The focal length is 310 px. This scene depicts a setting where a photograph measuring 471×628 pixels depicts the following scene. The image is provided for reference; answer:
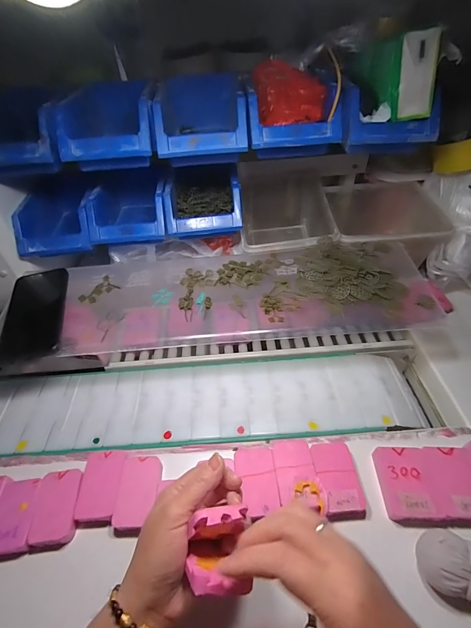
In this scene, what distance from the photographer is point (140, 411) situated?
1.431 ft

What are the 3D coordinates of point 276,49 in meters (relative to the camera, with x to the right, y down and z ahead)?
(0.090, -0.592, 0.688)

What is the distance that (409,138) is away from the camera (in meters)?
0.428

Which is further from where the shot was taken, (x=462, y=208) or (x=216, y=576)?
(x=462, y=208)

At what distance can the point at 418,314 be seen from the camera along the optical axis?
0.433 meters

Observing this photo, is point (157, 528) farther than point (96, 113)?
No

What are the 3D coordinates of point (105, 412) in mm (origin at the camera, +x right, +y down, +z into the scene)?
(-183, 139, 437)

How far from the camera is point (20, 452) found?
1.326 feet

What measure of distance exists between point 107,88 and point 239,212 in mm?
293

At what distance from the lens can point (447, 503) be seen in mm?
338

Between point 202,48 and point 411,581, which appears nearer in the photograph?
point 411,581

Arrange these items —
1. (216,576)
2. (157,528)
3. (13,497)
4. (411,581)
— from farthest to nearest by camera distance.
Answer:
(13,497) → (411,581) → (157,528) → (216,576)

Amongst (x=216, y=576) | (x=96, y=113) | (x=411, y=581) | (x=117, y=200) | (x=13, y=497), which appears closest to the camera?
(x=216, y=576)

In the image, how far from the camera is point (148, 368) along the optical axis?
0.493 m

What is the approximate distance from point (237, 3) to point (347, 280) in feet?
2.055

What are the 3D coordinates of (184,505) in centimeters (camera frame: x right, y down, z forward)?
(-4.2, 16.0, 26.2)

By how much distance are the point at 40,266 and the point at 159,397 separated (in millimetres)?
351

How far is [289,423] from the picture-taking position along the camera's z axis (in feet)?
1.372

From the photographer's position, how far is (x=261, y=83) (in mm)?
437

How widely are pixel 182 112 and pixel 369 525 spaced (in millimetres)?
690

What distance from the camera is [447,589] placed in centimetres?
29.0

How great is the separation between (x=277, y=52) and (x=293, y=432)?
0.793 meters

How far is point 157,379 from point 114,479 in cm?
14.3
